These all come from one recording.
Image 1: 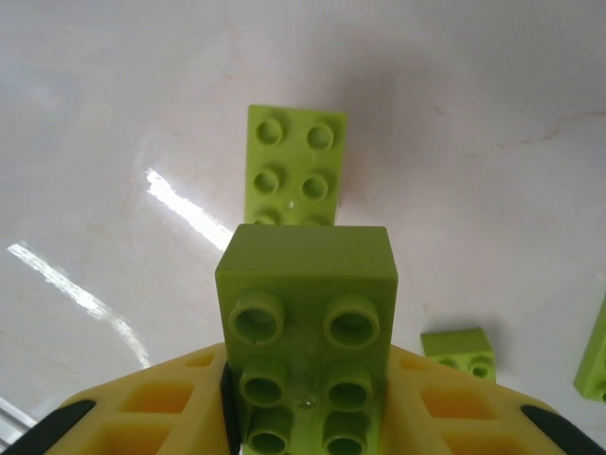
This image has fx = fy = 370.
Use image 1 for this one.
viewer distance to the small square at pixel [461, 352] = 180 millimetres
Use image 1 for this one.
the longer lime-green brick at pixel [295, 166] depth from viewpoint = 122 millimetres
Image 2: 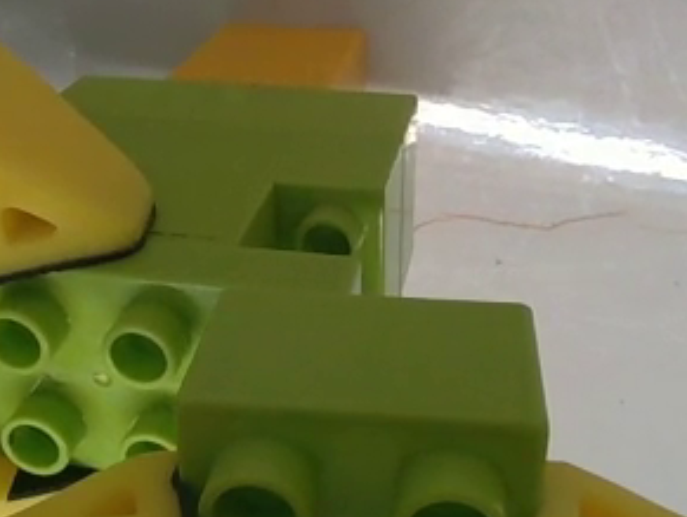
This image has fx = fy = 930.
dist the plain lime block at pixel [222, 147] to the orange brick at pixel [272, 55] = 58 millimetres
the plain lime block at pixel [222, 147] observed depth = 133 millimetres
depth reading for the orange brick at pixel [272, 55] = 185 millimetres
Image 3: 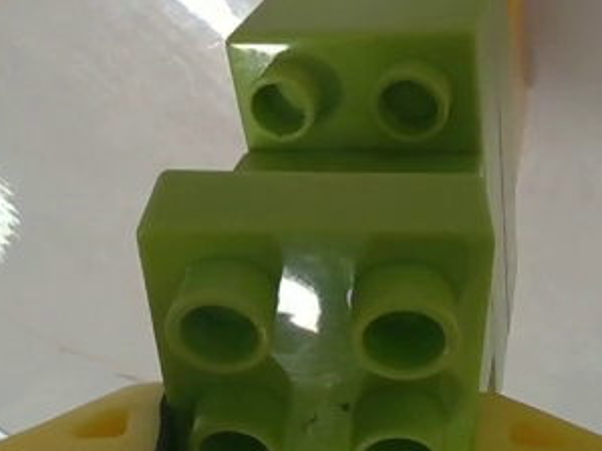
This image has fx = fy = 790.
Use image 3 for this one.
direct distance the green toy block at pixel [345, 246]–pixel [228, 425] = 22 millimetres
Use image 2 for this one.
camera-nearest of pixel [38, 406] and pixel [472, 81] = pixel [38, 406]
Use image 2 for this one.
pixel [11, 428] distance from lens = 116 millimetres
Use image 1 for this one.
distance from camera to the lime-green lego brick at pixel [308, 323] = 70 millimetres
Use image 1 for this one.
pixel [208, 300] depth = 213 millimetres
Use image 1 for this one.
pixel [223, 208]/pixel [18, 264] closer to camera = pixel [223, 208]
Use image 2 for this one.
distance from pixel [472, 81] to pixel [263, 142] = 78 millimetres
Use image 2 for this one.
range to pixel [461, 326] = 90 millimetres
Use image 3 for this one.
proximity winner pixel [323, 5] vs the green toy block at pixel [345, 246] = the green toy block at pixel [345, 246]
